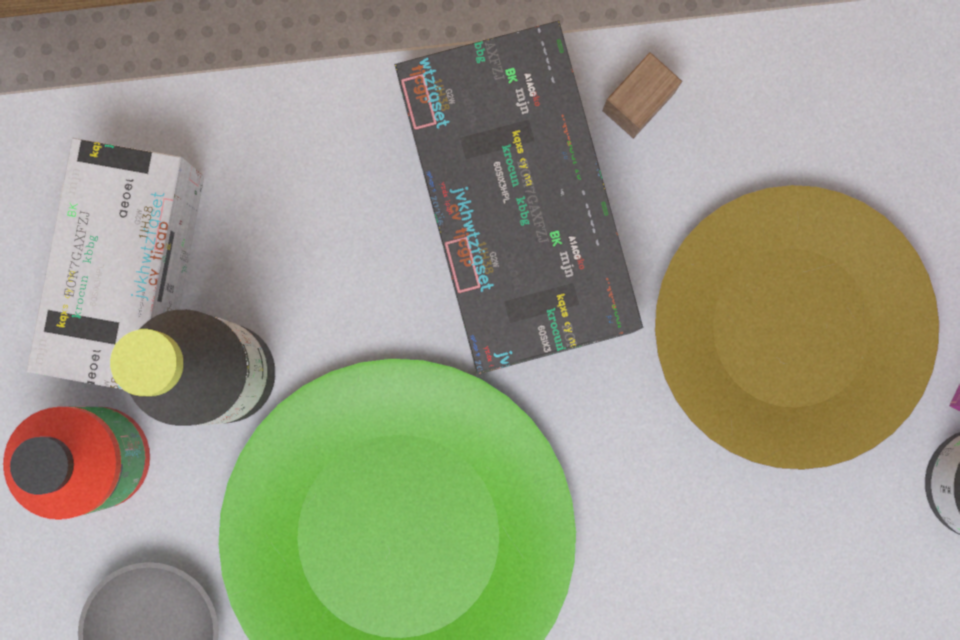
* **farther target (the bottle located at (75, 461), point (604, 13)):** point (604, 13)
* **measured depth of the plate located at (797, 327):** 93 cm
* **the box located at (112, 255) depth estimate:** 86 cm
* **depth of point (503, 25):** 160 cm
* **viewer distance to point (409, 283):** 94 cm
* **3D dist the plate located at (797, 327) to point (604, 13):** 74 cm
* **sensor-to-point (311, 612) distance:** 92 cm
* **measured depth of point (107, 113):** 94 cm
